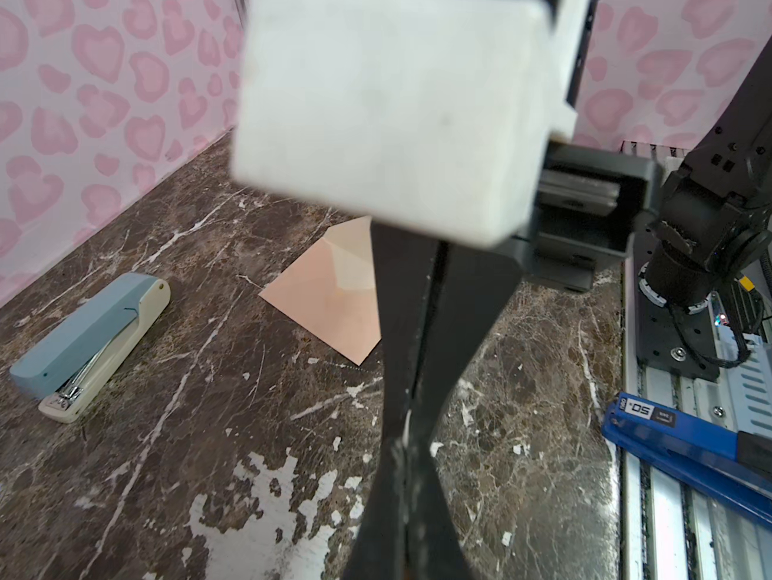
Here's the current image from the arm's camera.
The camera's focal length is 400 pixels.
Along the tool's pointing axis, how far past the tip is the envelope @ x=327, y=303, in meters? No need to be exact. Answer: Approximately 0.32 m.
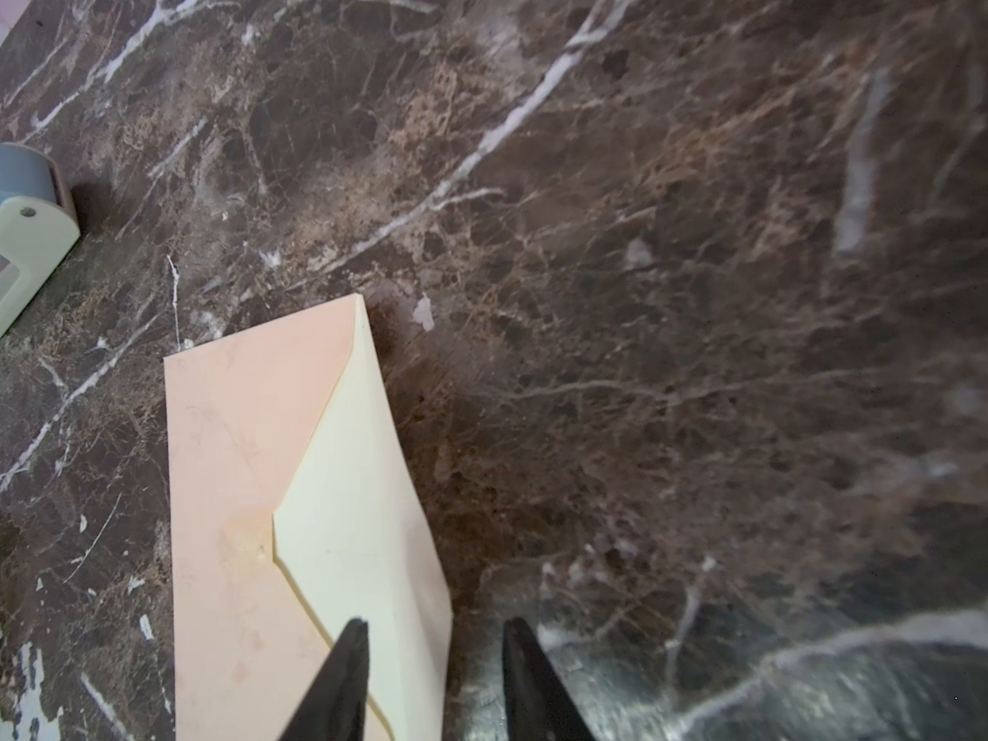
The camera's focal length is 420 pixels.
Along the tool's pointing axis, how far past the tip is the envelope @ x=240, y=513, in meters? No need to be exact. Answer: Approximately 0.07 m.
